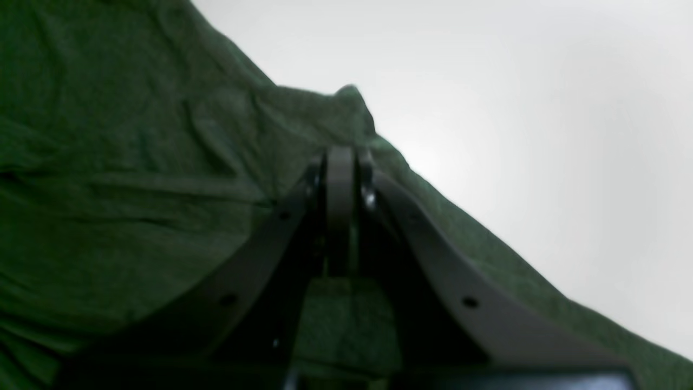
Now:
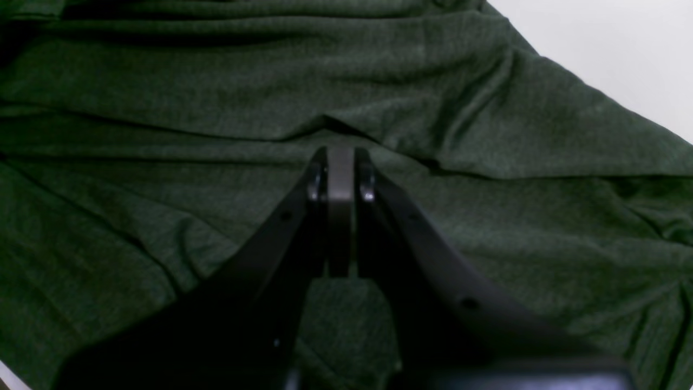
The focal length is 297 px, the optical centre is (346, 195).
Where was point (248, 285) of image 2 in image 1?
on the gripper
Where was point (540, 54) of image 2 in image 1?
[504, 244]
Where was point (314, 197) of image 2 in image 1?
on the gripper
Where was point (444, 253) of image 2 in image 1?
on the gripper
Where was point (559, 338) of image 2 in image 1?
on the gripper
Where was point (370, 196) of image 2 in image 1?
on the gripper
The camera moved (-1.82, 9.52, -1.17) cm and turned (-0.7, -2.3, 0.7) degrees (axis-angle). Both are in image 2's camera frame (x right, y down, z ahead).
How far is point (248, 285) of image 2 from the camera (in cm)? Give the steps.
In image 1: it moves with the camera, so can't triangulate
Estimated depth ≈ 6.0 cm
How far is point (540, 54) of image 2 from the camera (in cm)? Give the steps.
In image 1: (504, 244)
Lens distortion: small
Corrected for the turn = (504, 244) rotated by (0.7, 2.3, -0.7) degrees = (520, 239)
Parallax in y = 239 - 54 = 185 px
Pixels from centre = 239 - 195 = 44 px
Depth = (focal length * move down - pixels from centre * move ahead) / parallax = (297 * 9.52 - 44 * (-1.17)) / 185 = (2827.44 - (-51.48)) / 185 = 2878.92 / 185 = 15.6 cm
